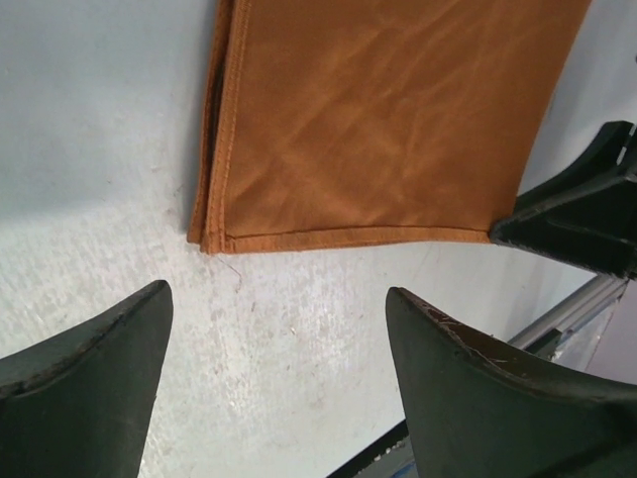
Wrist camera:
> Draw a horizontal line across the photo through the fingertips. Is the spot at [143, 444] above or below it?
Below
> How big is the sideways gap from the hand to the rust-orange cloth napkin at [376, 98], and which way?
Right by 0.048 m
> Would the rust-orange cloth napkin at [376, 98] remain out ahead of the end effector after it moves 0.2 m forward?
No
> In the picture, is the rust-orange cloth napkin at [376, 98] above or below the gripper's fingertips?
Above
